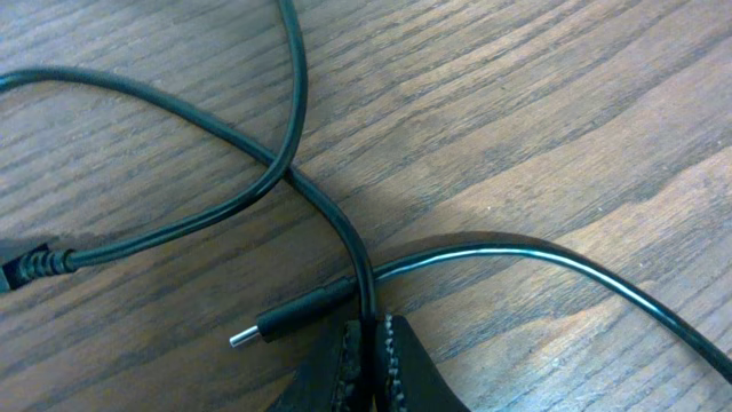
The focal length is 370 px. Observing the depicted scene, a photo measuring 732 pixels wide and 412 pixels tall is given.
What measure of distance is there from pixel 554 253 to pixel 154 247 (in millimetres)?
112

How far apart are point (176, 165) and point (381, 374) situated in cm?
8.1

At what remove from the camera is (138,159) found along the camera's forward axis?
10.7cm

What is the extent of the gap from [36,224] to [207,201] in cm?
4.7

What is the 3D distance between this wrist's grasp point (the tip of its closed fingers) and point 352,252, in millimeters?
22

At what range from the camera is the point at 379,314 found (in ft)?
0.330

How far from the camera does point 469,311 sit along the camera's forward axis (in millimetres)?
102

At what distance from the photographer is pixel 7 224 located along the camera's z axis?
10.1cm

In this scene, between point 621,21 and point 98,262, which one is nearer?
point 98,262

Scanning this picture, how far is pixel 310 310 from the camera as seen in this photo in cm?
9.9

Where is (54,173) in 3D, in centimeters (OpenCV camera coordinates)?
(-9.0, -0.9, 10.5)

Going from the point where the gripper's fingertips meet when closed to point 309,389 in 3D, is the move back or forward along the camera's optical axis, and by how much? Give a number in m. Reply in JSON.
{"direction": "back", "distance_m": 0.034}

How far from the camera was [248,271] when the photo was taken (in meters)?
0.102

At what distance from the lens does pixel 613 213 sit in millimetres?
110

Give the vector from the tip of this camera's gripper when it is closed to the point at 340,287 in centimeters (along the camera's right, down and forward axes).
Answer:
(-0.7, -1.2, 0.5)

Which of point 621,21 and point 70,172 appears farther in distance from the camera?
point 621,21

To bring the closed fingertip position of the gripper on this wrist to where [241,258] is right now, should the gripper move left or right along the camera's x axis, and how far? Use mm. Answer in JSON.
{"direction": "left", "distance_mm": 34}

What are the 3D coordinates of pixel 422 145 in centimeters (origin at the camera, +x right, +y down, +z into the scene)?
(1.6, -1.8, 11.2)

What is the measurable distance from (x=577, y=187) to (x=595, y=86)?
3.6 cm

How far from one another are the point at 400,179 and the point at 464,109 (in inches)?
1.21

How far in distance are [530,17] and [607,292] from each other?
0.091m

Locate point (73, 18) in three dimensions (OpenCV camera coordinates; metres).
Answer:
(-0.093, -0.059, 0.116)

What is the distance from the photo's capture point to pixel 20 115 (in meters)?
0.109

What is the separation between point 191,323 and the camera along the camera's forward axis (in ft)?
0.321
